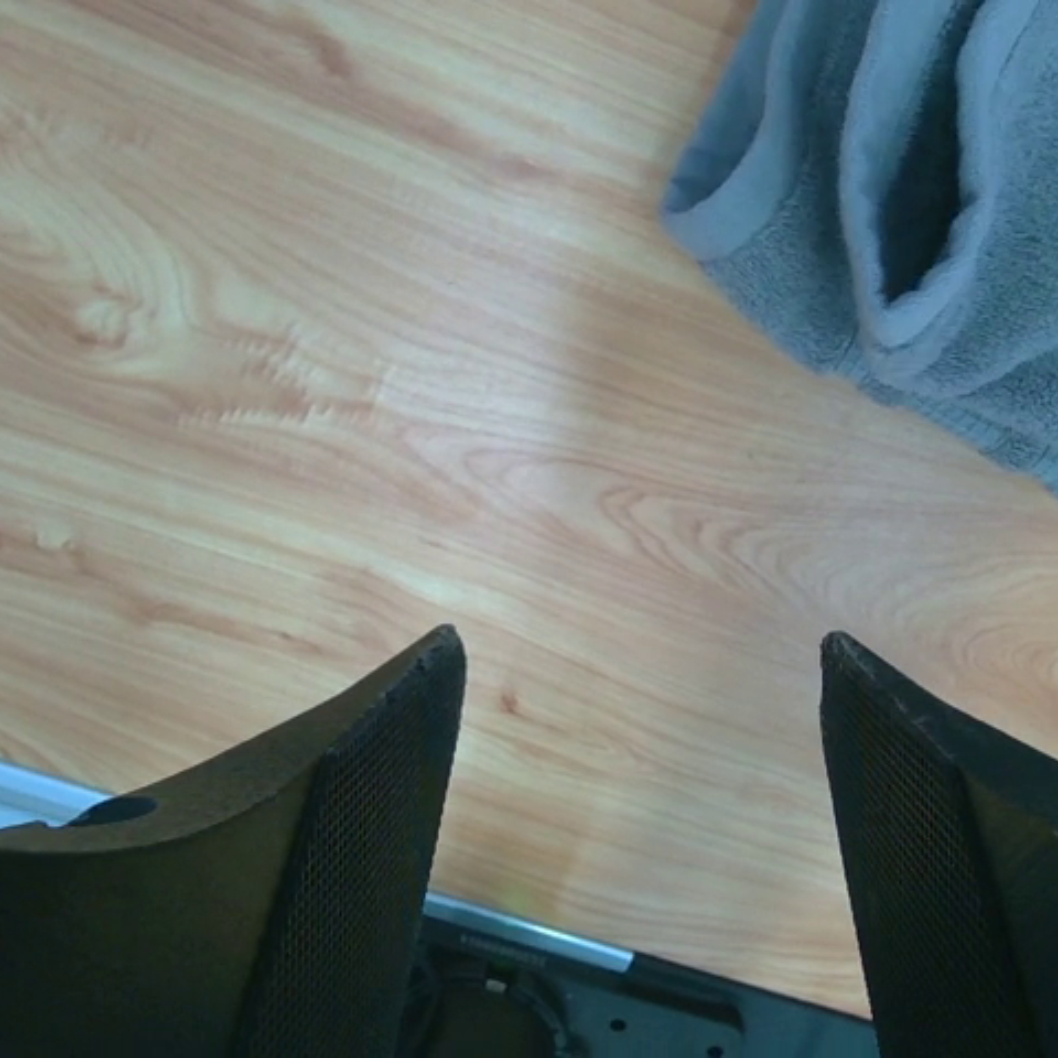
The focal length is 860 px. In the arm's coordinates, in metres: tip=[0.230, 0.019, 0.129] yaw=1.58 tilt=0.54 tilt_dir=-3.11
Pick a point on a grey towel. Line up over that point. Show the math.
Grey towel: at (1045, 221)
Going straight down, the gripper lands at: (649, 478)
Offset right in the image ≈ 0.104 m
Offset up in the image ≈ 0.075 m
Image right, in the arm's axes = (cos(yaw), sin(yaw)) = (cos(1.58), sin(1.58)) = (-0.009, 1.000)
Image up, in the arm's axes = (-sin(yaw), cos(yaw)) = (-1.000, -0.009)
Move = offset right · image right + offset up · image up = 0.104 · (-0.009, 1.000) + 0.075 · (-1.000, -0.009) = (-0.076, 0.103) m
Goal = tip + move = (0.230, 0.019) + (-0.076, 0.103) = (0.154, 0.122) m
Length of the move = √((-0.076)² + 0.103²) = 0.128 m
Lined up already (within 0.02 m)? 0.128 ≥ 0.02, so no
